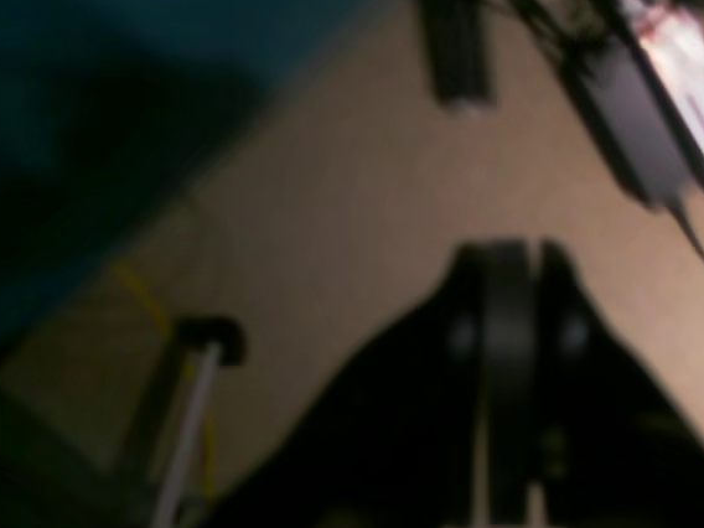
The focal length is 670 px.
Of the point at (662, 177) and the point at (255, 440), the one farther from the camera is the point at (255, 440).
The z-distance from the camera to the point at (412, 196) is 86.6cm.
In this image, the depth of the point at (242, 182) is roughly 89.8cm.
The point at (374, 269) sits 91.5cm from the camera.
